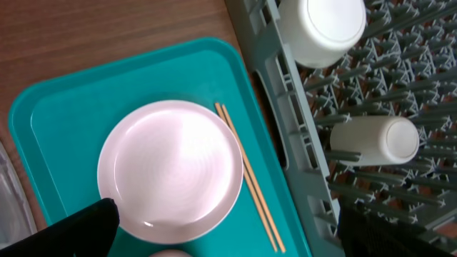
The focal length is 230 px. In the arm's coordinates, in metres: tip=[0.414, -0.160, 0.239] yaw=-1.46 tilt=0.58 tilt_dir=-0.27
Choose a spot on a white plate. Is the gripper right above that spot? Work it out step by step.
White plate: at (170, 174)
Spot straight below the gripper: (188, 165)
Offset right in the image ≈ -0.025 m
Offset up in the image ≈ -0.013 m
Image right, in the arm's axes = (cos(yaw), sin(yaw)) = (cos(-1.46), sin(-1.46)) = (0.111, -0.994)
Image up, in the arm's axes = (-sin(yaw), cos(yaw)) = (0.994, 0.111)
Move = offset right × image right + offset up × image up = -0.025 × (0.111, -0.994) + (-0.013) × (0.994, 0.111) = (-0.016, 0.023) m
Target = tip + move = (0.414, -0.160) + (-0.016, 0.023) = (0.398, -0.137) m
Length of the move = √((-0.016)² + 0.023²) = 0.028 m
Lined up (within 0.02 m)? 0.028 ≥ 0.02, so no
